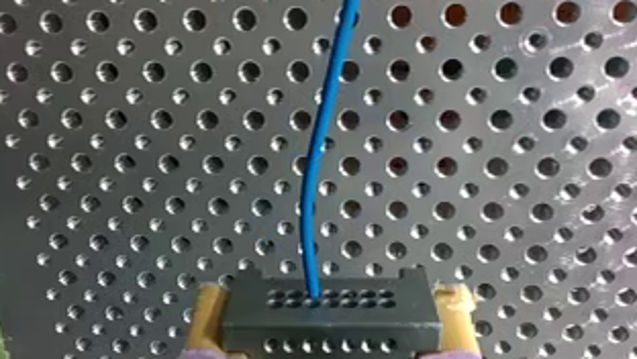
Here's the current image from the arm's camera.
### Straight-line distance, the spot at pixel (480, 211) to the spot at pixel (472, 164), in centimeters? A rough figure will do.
That's roughly 2 cm.

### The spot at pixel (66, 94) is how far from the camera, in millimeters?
Approximately 274 mm.

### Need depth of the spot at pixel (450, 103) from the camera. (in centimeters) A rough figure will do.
It's about 26 cm away.

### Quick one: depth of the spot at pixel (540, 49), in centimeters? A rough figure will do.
24 cm, roughly.

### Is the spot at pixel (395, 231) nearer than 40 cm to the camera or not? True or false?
true

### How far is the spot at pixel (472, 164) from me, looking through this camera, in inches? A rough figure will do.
That's 10 in.

